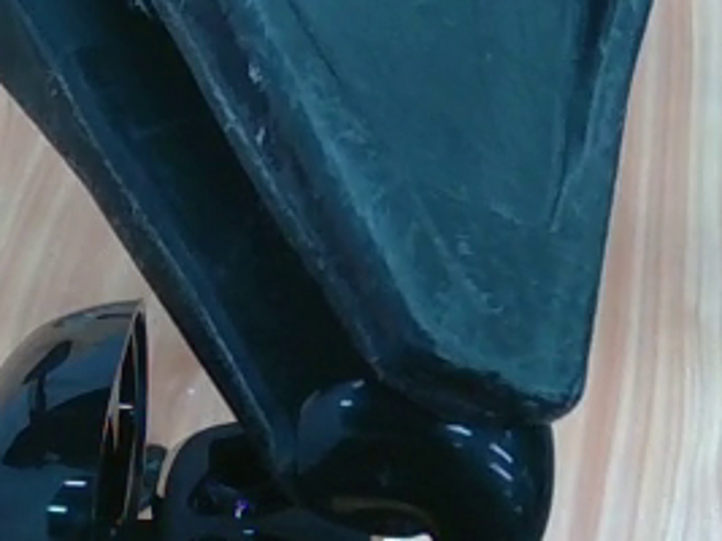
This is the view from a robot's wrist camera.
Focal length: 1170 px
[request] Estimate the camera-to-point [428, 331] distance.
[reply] I'd estimate 7.1 cm.
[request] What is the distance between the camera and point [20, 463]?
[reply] It's 9.0 cm away.
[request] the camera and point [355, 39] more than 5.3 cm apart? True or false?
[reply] True
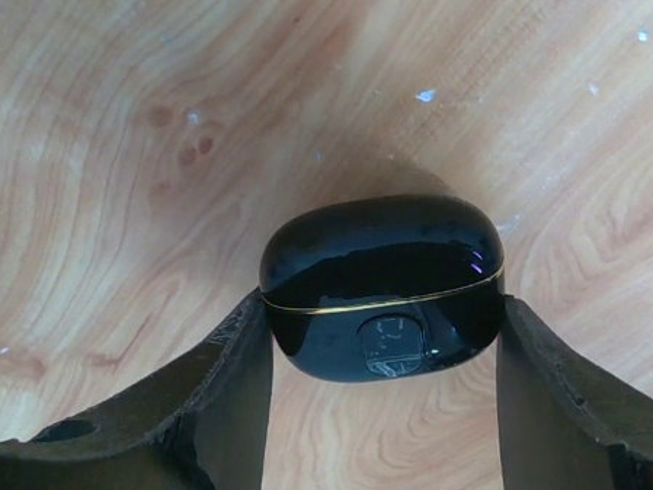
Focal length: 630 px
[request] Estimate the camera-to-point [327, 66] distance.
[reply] I'd estimate 13.3 cm.
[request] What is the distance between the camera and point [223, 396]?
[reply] It's 9.5 cm away.
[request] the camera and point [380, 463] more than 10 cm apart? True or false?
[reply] True
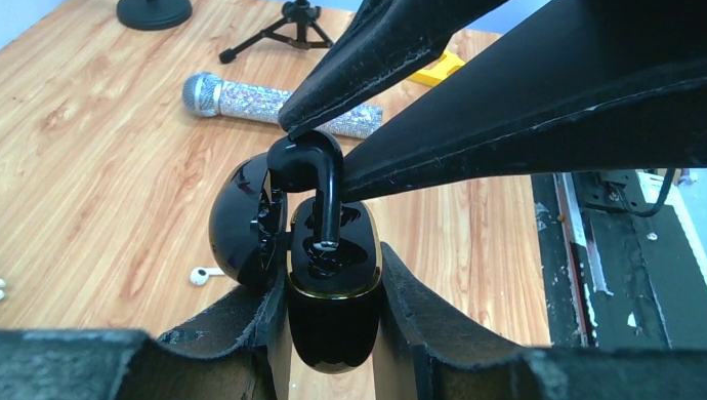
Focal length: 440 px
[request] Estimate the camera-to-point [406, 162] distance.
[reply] I'd estimate 9.2 cm.
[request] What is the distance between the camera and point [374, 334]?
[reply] It's 11.0 cm away.
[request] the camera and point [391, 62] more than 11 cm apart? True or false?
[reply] False
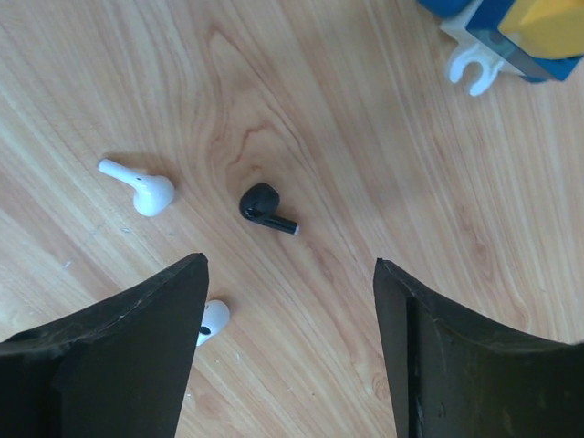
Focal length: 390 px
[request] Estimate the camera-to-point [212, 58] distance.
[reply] I'd estimate 15.2 cm.
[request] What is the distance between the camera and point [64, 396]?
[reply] It's 6.1 cm away.
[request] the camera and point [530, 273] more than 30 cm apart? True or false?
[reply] False
